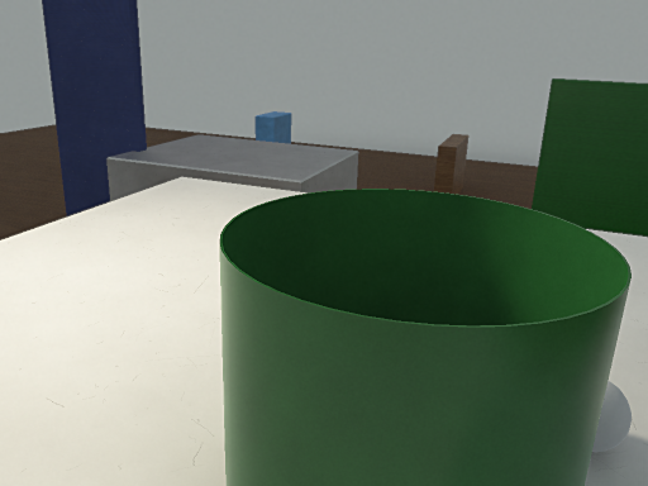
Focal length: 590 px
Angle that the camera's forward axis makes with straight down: 71 degrees
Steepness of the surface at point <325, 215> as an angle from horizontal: 90 degrees
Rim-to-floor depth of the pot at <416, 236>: 13.8 centimeters
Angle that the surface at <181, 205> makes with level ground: 0 degrees
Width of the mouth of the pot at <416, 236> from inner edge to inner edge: 16.6 centimeters
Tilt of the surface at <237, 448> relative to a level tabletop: 90 degrees
